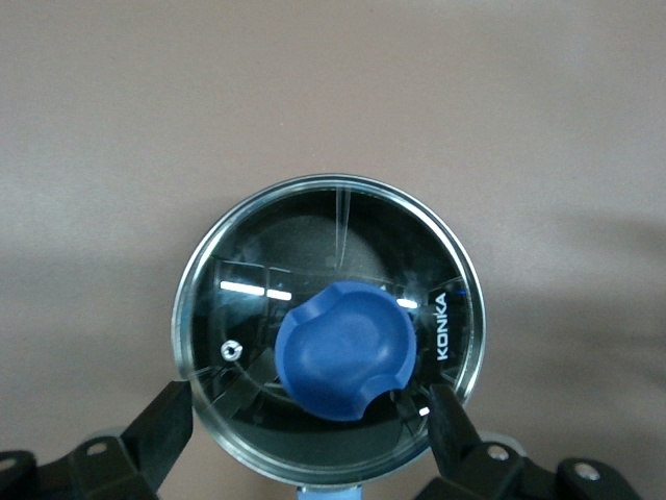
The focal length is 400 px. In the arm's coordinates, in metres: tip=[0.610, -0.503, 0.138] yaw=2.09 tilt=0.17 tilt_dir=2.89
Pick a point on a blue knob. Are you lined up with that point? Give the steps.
Blue knob: pixel (346, 344)
Going straight down, the gripper lands at: (310, 405)
Offset right in the picture ≈ 0.016 m
Offset up in the picture ≈ 0.023 m
Picture right, in the arm's axes = (cos(yaw), sin(yaw)) = (cos(2.09), sin(2.09)) = (-0.496, 0.868)
Picture up, in the arm's axes = (-sin(yaw), cos(yaw)) = (-0.868, -0.496)
Move = offset right · picture right + offset up · picture up = 0.016 · (-0.496, 0.868) + 0.023 · (-0.868, -0.496) = (-0.028, 0.002) m
Goal = tip + move = (0.610, -0.503) + (-0.028, 0.002) = (0.582, -0.501) m
Length of the move = √((-0.028)² + 0.002²) = 0.028 m
Lined up (within 0.02 m)? 0.028 ≥ 0.02, so no
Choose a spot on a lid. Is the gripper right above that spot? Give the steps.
Lid: pixel (313, 234)
Going straight down, the gripper lands at: (310, 405)
Offset right in the picture ≈ 0.008 m
Offset up in the picture ≈ 0.079 m
Picture right, in the arm's axes = (cos(yaw), sin(yaw)) = (cos(2.09), sin(2.09)) = (-0.496, 0.868)
Picture up, in the arm's axes = (-sin(yaw), cos(yaw)) = (-0.868, -0.496)
Move = offset right · picture right + offset up · picture up = 0.008 · (-0.496, 0.868) + 0.079 · (-0.868, -0.496) = (-0.073, -0.032) m
Goal = tip + move = (0.610, -0.503) + (-0.073, -0.032) = (0.537, -0.535) m
Length of the move = √((-0.073)² + (-0.032)²) = 0.080 m
Lined up (within 0.02 m)? 0.080 ≥ 0.02, so no
